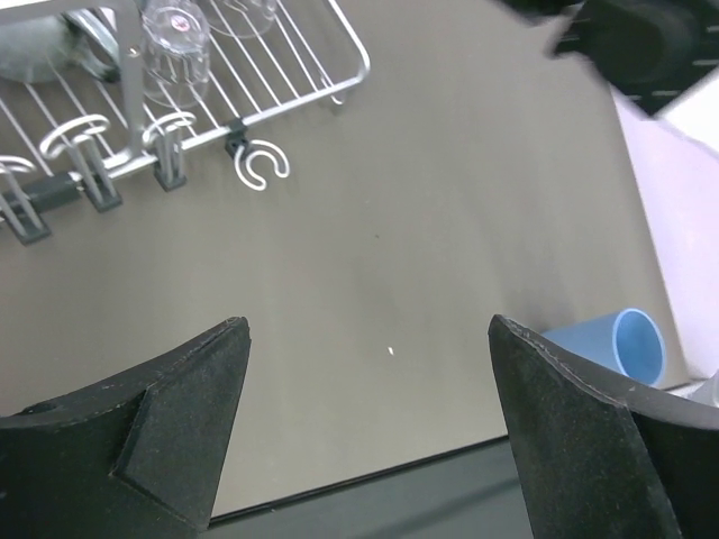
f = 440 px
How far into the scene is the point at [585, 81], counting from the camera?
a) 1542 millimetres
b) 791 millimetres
b)
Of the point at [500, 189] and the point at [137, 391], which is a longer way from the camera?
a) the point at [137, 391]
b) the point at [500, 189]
b)
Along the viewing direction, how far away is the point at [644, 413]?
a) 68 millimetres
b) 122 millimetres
a)
